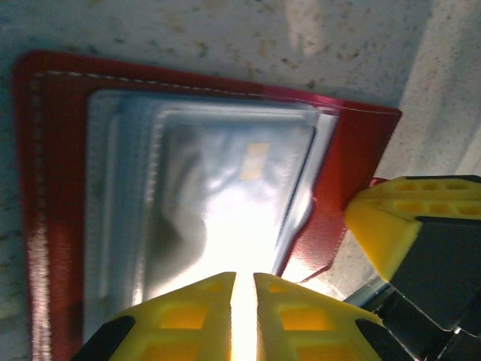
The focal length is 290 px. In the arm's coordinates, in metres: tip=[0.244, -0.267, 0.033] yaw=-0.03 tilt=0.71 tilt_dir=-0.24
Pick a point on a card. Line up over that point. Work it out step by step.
Card: pixel (226, 181)
Spot straight below the gripper: (211, 252)
Offset right in the image ≈ 0.008 m
Offset up in the image ≈ 0.027 m
Image right, in the arm's axes = (cos(yaw), sin(yaw)) = (cos(-0.03), sin(-0.03)) = (1.000, -0.030)
Image up, in the arm's axes = (-sin(yaw), cos(yaw)) = (0.030, 1.000)
Move = offset right × image right + offset up × image up = 0.008 × (1.000, -0.030) + 0.027 × (0.030, 1.000) = (0.009, 0.027) m
Target = tip + move = (0.244, -0.267) + (0.009, 0.027) = (0.253, -0.240) m
Length of the move = √(0.009² + 0.027²) = 0.028 m
Already lined up (within 0.02 m)? 0.028 ≥ 0.02, so no
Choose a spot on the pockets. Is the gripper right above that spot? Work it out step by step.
Pockets: pixel (128, 189)
Spot straight below the gripper: (211, 252)
Offset right in the image ≈ -0.021 m
Offset up in the image ≈ 0.038 m
Image right, in the arm's axes = (cos(yaw), sin(yaw)) = (cos(-0.03), sin(-0.03)) = (1.000, -0.030)
Image up, in the arm's axes = (-sin(yaw), cos(yaw)) = (0.030, 1.000)
Move = offset right × image right + offset up × image up = -0.021 × (1.000, -0.030) + 0.038 × (0.030, 1.000) = (-0.020, 0.039) m
Target = tip + move = (0.244, -0.267) + (-0.020, 0.039) = (0.224, -0.228) m
Length of the move = √((-0.020)² + 0.039²) = 0.044 m
Lined up (within 0.02 m)? 0.044 ≥ 0.02, so no
